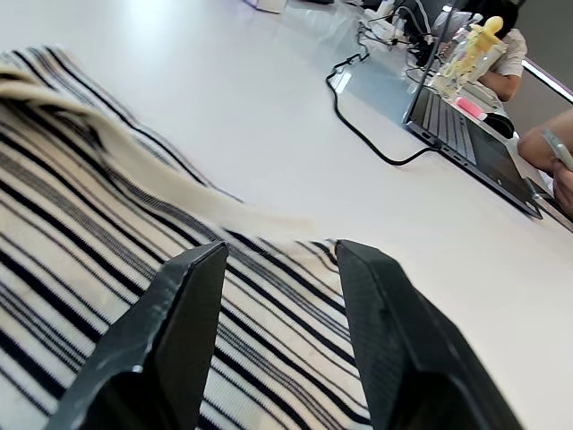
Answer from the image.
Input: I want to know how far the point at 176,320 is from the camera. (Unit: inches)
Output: 2.4 inches
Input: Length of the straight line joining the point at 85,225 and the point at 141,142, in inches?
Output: 2.7 inches
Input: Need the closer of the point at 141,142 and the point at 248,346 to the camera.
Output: the point at 248,346
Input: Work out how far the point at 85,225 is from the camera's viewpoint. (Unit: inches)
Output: 5.1 inches
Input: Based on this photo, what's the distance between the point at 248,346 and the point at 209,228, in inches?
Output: 2.7 inches
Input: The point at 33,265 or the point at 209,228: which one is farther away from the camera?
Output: the point at 209,228
